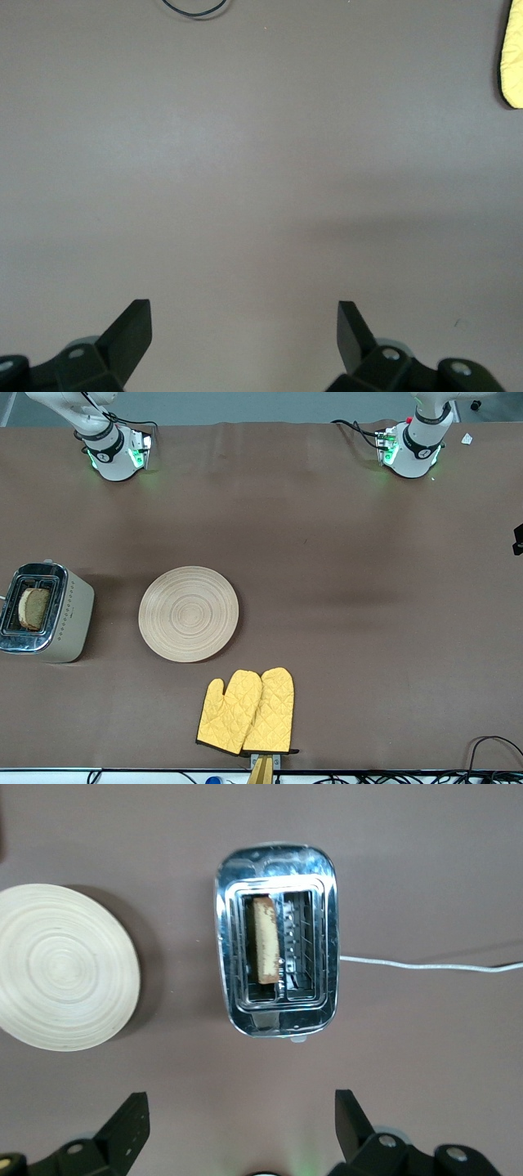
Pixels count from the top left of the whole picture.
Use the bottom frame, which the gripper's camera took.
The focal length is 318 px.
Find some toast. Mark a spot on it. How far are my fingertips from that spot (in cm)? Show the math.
Where the fingertips would meet: at (242, 1095), depth ≈ 16.4 cm
Toast: at (263, 938), depth ≈ 36.0 cm
Ahead = object depth - fingertip depth = 36.0 - 16.4 = 19.6 cm
Right of the fingertips ≈ 1.1 cm
Down from the fingertips ≈ -10.8 cm
Distance = √(ahead² + right² + down²) = √(19.6² + 1.1² + (-10.8)²) = 22.4 cm
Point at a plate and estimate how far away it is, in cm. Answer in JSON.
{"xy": [63, 976], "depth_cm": 58.3}
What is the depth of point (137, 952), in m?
0.585
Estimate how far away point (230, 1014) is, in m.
0.428
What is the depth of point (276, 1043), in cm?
62.7
